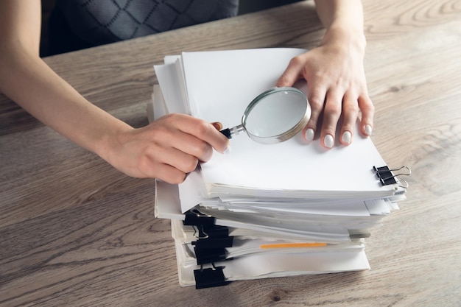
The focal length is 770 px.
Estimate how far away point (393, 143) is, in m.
1.111
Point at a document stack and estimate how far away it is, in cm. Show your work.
Location: (265, 181)
Opposite edges: (157, 66), (347, 269)
Size in pixels = sqrt((347 - 157)^2 + (269 - 66)^2) = 278 px
Real size ≈ 35.1 cm
Depth = focal length * real size / size in pixels = 770 * 35.1 / 278 = 97.2 cm
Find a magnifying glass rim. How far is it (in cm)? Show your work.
Location: (286, 133)
Opposite edges: (244, 128), (310, 107)
Size in pixels = sqrt((310 - 244)^2 + (128 - 107)^2) = 69 px
Real size ≈ 8.5 cm
Depth = focal length * real size / size in pixels = 770 * 8.5 / 69 = 94.9 cm
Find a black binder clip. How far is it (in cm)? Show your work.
Location: (391, 177)
Opposite edges: (375, 173), (409, 175)
Size in pixels = sqrt((409 - 375)^2 + (175 - 173)^2) = 34 px
Real size ≈ 4.2 cm
Depth = focal length * real size / size in pixels = 770 * 4.2 / 34 = 95.1 cm
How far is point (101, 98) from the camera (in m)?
1.176
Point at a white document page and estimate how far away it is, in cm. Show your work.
Location: (277, 160)
Opposite edges: (182, 57), (378, 196)
Size in pixels = sqrt((378 - 182)^2 + (196 - 57)^2) = 240 px
Real size ≈ 30.7 cm
Depth = focal length * real size / size in pixels = 770 * 30.7 / 240 = 98.5 cm
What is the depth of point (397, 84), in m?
1.200
